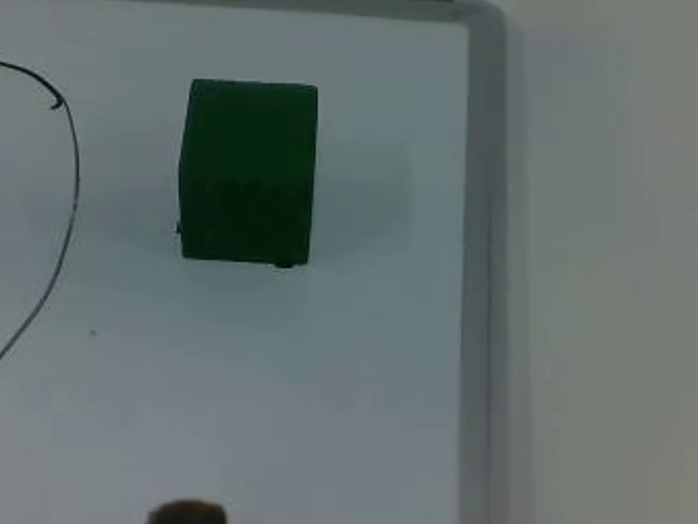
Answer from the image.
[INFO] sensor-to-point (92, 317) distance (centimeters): 46
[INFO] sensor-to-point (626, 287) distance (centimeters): 49
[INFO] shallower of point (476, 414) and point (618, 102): point (476, 414)
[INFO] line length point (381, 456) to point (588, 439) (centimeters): 7
